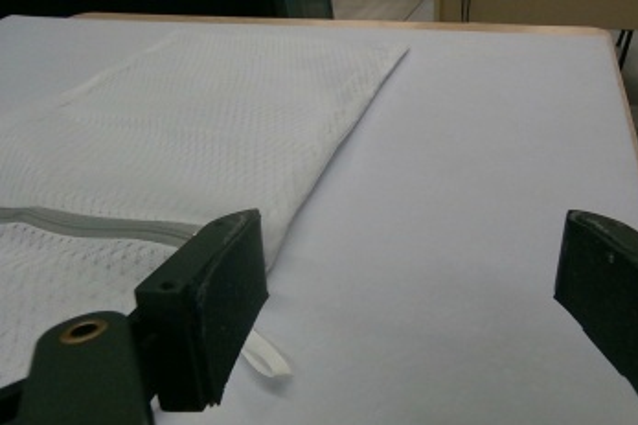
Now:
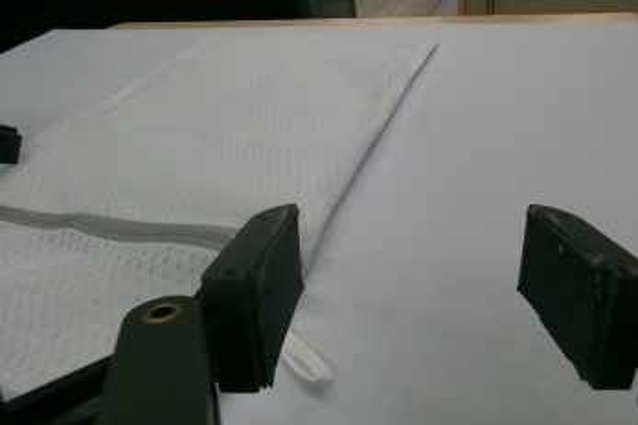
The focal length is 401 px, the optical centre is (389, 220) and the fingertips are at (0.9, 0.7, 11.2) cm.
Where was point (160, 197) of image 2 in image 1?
[121, 193]
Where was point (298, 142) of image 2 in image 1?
[266, 141]
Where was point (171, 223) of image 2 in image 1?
[132, 219]
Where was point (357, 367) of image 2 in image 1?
[318, 363]
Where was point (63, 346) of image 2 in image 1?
[10, 344]
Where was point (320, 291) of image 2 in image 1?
[283, 289]
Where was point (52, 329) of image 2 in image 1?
[1, 326]
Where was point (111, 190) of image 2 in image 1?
[68, 184]
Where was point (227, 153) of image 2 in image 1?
[192, 150]
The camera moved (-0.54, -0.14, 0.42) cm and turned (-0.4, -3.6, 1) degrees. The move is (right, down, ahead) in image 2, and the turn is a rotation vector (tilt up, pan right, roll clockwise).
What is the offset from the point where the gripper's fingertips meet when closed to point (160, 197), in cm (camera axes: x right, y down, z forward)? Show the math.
Same point in image 1: (121, 193)
Lens distortion: small
Corrected for the turn = (121, 193) rotated by (0.4, 3.6, -1) degrees = (155, 196)
Disparity in x = 155 - 160 = -5 px, too small to triangulate
Depth by eye: about 25.9 cm
Right of the camera = (x - centre x) * depth / focal length = (160 - 389) * 25.9 / 401 = -14.8 cm
Down from the camera = (y - centre y) * depth / focal length = (197 - 220) * 25.9 / 401 = -1.5 cm
Offset = (right, down, depth) - fingertips = (-14.8, -1.5, 25.9) - (0.9, 0.7, 11.2) = (-15.7, -2.2, 14.7) cm
Would closing now pinch that exact spot? no
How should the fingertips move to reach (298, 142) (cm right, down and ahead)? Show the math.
Same point in image 1: (266, 141)
Lens distortion: small
Corrected for the turn = (266, 141) rotated by (0.4, 3.6, -1) degrees = (292, 141)
Disparity in x = 292 - 298 = -6 px, too small to triangulate
Depth by eye: about 28.9 cm
Right of the camera = (x - centre x) * depth / focal length = (298 - 389) * 28.9 / 401 = -6.6 cm
Down from the camera = (y - centre y) * depth / focal length = (142 - 220) * 28.9 / 401 = -5.6 cm
Offset = (right, down, depth) - fingertips = (-6.6, -5.6, 28.9) - (0.9, 0.7, 11.2) = (-7.5, -6.3, 17.7) cm
Would closing now pinch that exact spot? no
